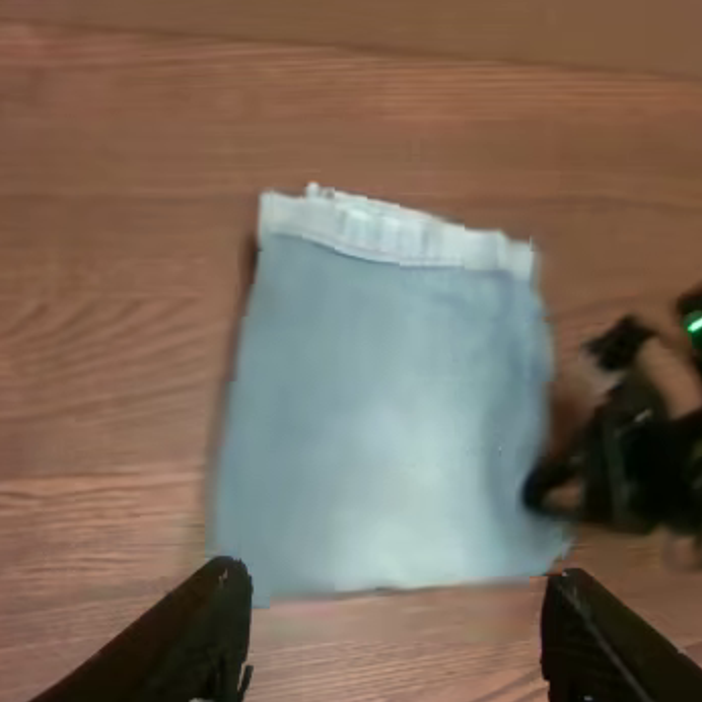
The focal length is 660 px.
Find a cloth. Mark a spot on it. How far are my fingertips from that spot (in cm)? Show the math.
Where the fingertips would meet: pixel (396, 592), depth: about 9.5 cm
Cloth: pixel (388, 414), depth: about 48.0 cm
Forward = object depth - fingertip depth = 48.0 - 9.5 = 38.5 cm
Right of the fingertips: about -1.0 cm
Down from the fingertips: about 0.7 cm
Total distance = sqrt(forward^2 + right^2 + down^2) = sqrt(38.5^2 + (-1.0)^2 + 0.7^2) = 38.5 cm
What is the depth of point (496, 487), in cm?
47.8
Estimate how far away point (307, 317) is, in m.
0.480
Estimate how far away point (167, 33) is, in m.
0.561
